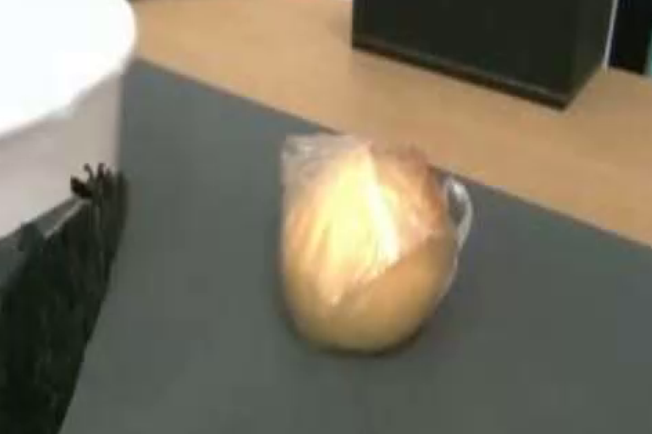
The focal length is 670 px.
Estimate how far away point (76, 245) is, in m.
0.108
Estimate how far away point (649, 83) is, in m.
0.587
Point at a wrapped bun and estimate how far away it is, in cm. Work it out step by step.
Position in the image: (368, 243)
Endpoints: (280, 242), (463, 247)
Apparent span = √((463 − 280)² + (247 − 242)²) = 183 px
True span ≈ 8.3 cm
Depth = focal length × true span ÷ apparent span = 670 × 8.3 ÷ 183 = 30.4 cm
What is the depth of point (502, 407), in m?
0.288
